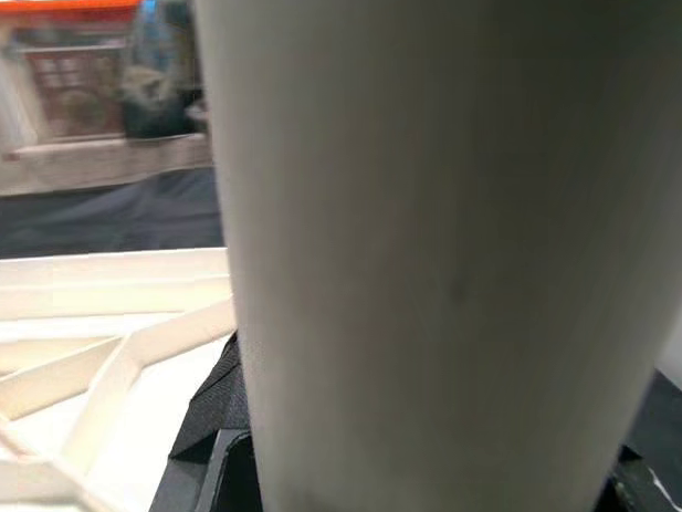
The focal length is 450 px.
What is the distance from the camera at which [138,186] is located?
452 millimetres

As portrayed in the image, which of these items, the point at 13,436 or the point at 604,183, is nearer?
the point at 604,183

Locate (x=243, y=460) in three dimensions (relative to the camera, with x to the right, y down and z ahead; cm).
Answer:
(-1.4, 2.9, 6.4)

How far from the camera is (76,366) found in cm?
23.7

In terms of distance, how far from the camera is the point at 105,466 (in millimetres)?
201

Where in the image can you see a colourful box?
(88, 76)

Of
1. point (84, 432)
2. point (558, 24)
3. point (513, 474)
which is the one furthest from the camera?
point (84, 432)

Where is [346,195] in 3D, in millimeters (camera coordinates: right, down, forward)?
(1, -6, 44)

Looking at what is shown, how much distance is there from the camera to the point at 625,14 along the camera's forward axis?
0.035m

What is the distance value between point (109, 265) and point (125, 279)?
0.52 inches

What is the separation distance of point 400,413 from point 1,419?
0.245 meters

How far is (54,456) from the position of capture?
0.191m

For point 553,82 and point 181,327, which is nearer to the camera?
point 553,82

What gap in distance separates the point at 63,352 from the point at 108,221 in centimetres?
16.7

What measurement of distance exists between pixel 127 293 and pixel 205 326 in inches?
2.45

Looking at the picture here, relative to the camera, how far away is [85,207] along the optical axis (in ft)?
1.377

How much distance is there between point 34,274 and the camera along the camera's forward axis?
29.4 centimetres

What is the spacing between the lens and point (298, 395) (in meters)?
0.058
